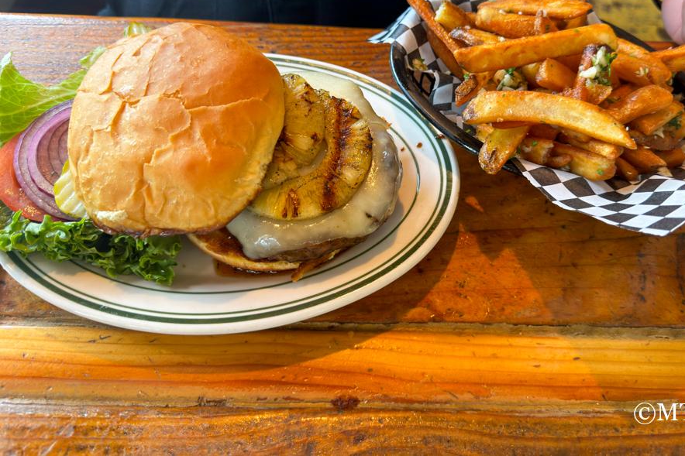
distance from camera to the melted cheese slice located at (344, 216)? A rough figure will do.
328 mm

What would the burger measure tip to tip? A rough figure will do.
161 mm

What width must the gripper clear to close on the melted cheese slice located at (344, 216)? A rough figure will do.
92 mm

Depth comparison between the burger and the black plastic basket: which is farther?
The black plastic basket

